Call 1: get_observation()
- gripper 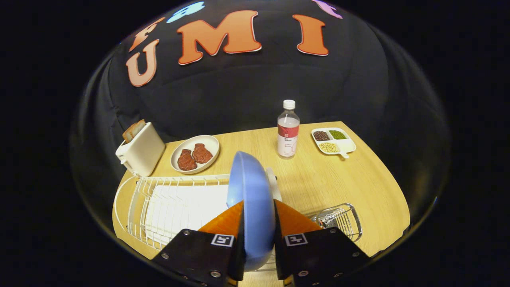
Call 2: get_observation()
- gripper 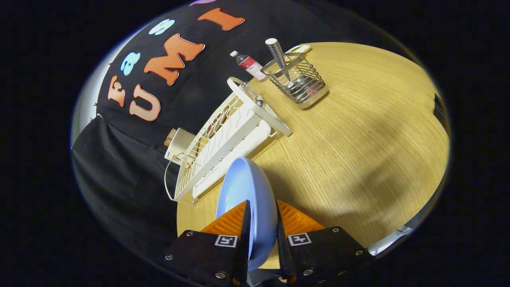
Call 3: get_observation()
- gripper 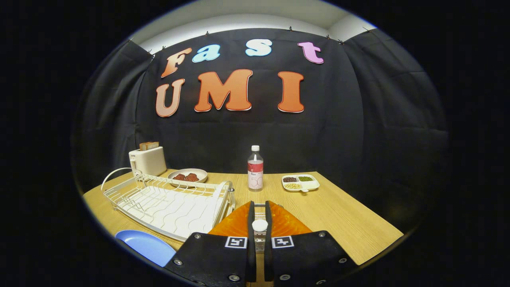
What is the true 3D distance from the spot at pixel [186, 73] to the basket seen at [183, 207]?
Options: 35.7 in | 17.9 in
35.7 in

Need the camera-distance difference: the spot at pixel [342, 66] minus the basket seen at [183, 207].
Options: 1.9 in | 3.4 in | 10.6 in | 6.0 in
10.6 in

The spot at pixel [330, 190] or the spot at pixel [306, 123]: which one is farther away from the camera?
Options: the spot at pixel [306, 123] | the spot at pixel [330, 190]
the spot at pixel [306, 123]

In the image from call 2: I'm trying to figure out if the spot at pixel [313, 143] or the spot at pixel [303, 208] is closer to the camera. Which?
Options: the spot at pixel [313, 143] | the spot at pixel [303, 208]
the spot at pixel [303, 208]

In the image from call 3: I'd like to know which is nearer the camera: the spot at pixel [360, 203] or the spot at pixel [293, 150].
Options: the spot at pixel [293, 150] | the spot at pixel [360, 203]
the spot at pixel [360, 203]

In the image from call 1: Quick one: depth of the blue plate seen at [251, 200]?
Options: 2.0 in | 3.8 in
3.8 in

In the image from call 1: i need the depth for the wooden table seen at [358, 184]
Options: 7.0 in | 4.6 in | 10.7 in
10.7 in

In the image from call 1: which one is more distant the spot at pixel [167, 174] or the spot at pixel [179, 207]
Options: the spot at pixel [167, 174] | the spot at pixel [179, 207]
the spot at pixel [167, 174]

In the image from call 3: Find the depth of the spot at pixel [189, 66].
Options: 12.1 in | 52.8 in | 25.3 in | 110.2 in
25.3 in

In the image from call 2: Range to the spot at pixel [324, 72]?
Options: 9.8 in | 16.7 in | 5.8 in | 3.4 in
9.8 in

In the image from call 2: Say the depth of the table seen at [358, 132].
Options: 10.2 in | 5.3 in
5.3 in

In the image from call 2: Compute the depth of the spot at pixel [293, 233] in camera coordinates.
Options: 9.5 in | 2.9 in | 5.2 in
2.9 in

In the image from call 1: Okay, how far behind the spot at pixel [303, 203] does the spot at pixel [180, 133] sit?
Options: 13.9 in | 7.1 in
13.9 in

